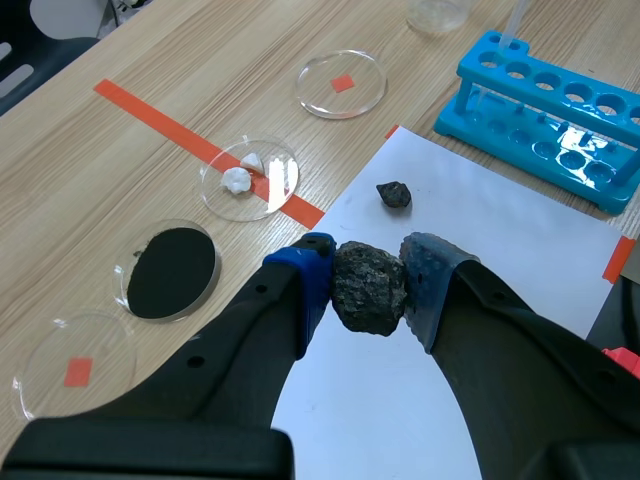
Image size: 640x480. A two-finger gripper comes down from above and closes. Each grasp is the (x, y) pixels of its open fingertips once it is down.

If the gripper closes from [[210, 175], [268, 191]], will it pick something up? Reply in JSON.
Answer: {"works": true}

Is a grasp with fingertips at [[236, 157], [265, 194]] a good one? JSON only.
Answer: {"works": false, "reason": "slips"}

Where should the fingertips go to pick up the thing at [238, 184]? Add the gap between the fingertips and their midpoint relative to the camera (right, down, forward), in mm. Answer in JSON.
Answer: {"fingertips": [[219, 173], [258, 197]], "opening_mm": 48, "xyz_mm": [-75, -56, 350]}

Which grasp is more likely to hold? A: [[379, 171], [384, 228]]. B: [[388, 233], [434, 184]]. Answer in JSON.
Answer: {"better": "A", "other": "slips"}

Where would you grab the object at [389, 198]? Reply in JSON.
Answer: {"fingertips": [[390, 179], [397, 218]]}

